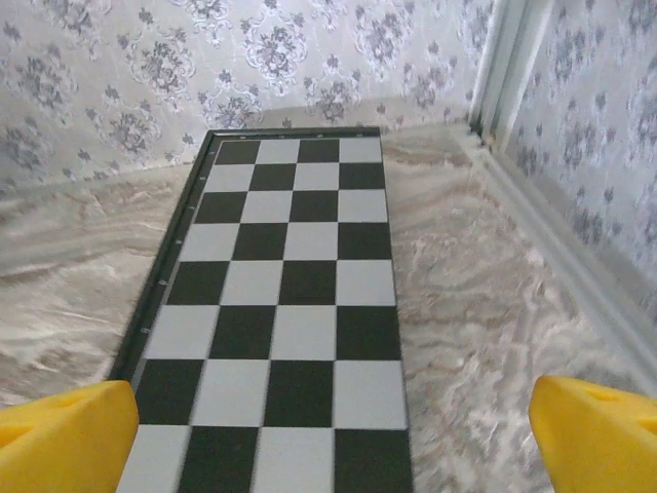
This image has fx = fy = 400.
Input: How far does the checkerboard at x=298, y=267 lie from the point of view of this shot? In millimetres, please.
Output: about 291 mm
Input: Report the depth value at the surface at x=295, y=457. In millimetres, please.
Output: about 207 mm
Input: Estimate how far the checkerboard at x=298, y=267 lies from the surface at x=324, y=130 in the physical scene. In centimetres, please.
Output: about 17.9 cm
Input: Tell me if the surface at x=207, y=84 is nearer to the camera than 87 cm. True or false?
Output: true
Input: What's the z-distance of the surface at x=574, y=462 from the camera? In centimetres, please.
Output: about 7.8 cm
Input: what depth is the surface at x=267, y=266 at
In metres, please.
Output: about 0.293 m
